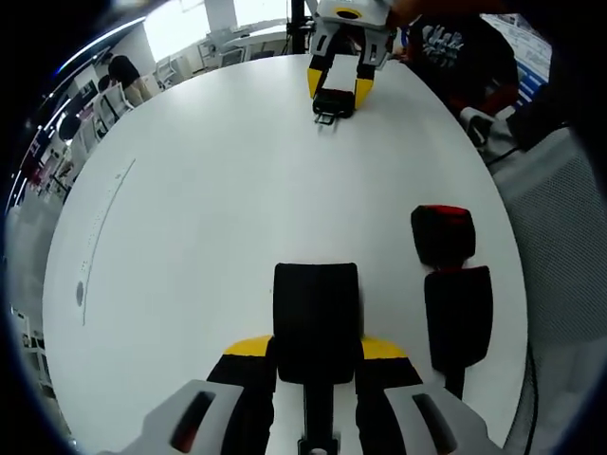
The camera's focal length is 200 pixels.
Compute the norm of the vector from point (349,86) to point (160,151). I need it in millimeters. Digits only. 326
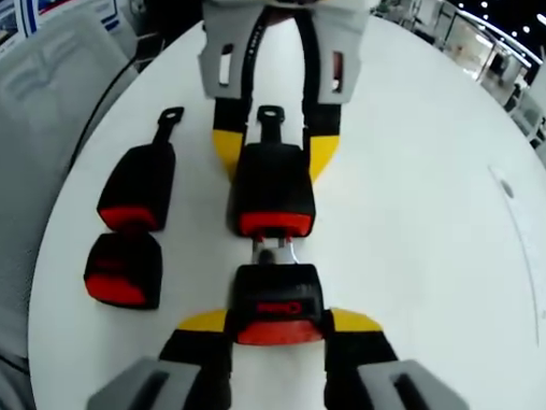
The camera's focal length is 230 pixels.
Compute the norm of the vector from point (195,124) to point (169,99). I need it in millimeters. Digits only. 76
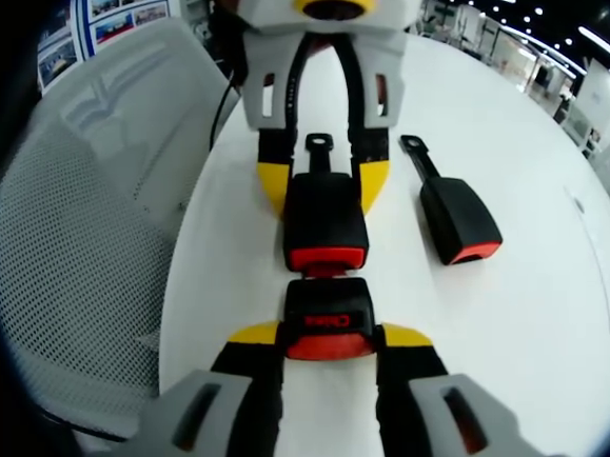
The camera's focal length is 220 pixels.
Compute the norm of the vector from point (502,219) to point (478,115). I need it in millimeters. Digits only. 265
